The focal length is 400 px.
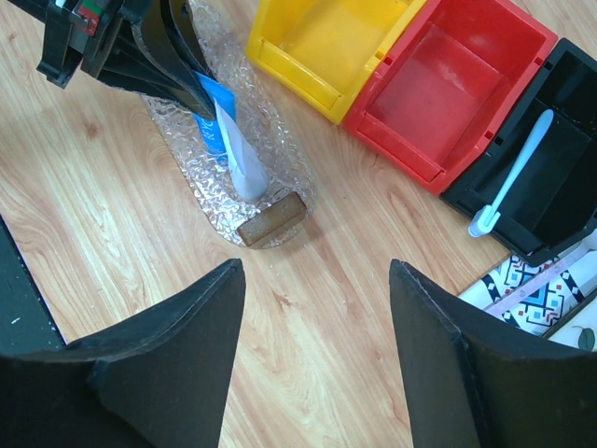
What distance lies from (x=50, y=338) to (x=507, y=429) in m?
0.440

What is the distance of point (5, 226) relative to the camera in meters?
0.412

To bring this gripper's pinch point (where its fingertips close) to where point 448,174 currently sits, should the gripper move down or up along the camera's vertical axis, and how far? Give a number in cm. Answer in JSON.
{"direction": "up", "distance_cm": 6.4}

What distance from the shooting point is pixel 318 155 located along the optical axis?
42.3 cm

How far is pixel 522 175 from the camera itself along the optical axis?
42.2 cm

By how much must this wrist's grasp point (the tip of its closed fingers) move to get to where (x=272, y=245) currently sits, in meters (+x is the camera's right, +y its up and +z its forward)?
(-0.027, -0.005, 0.259)

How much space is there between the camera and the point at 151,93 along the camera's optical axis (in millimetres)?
275

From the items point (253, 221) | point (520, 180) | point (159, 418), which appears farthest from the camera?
point (520, 180)

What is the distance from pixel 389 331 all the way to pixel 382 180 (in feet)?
0.515

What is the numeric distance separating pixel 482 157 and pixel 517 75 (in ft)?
0.327

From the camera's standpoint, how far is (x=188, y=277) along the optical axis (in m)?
0.408

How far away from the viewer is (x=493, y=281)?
0.404 m

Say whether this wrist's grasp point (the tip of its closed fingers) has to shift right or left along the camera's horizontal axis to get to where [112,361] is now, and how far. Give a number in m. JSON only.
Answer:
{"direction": "left", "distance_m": 0.028}

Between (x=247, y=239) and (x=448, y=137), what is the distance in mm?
248

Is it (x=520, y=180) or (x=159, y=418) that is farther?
(x=520, y=180)

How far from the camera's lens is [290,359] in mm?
401

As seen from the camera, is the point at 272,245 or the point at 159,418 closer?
the point at 159,418

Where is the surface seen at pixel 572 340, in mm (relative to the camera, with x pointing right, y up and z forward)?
(278, -118, 390)

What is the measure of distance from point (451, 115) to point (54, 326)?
462mm

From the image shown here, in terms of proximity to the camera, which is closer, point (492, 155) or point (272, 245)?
point (492, 155)

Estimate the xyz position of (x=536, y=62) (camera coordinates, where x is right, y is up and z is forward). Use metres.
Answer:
(0.222, 0.151, 0.359)

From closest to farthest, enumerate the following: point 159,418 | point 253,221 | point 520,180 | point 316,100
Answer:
1. point 159,418
2. point 253,221
3. point 316,100
4. point 520,180

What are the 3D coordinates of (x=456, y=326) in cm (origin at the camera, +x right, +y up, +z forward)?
(3.3, -2.1, 8.3)

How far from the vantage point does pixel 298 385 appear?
39.8 centimetres

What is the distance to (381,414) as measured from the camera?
0.397 metres

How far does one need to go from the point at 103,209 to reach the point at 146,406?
0.389 m

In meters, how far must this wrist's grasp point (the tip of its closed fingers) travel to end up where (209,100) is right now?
0.172
